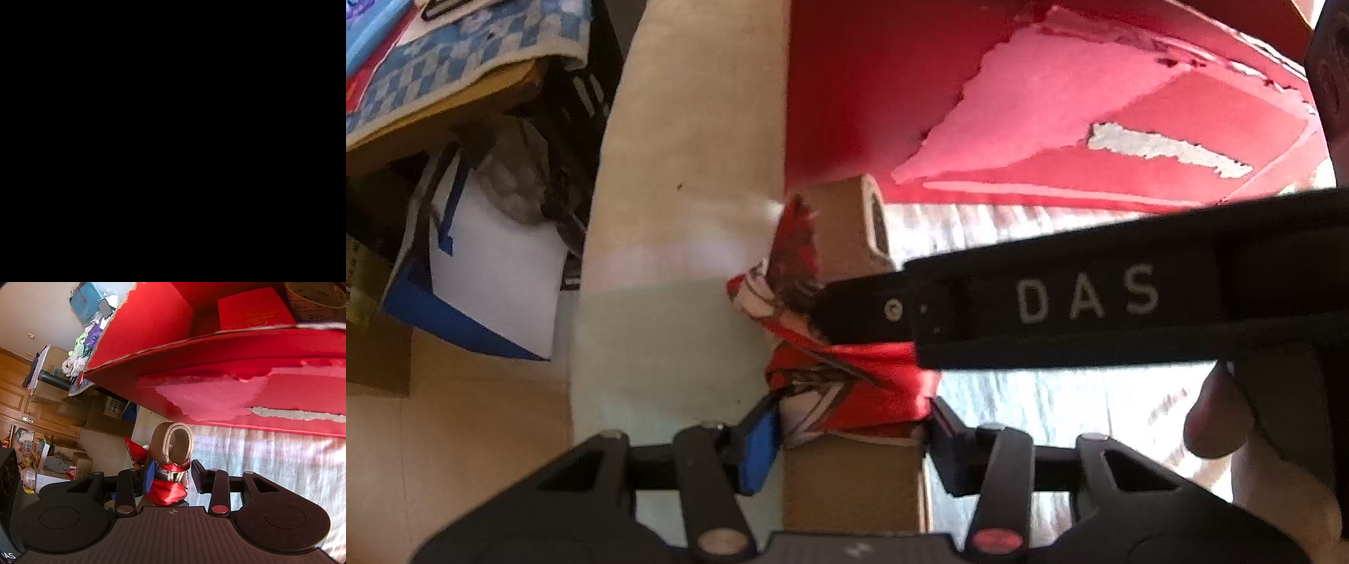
pixel (x=175, y=319) camera distance - 19 centimetres
the smaller red box at (x=255, y=310) camera distance - 13 centimetres
pixel (x=245, y=308) camera distance - 14 centimetres
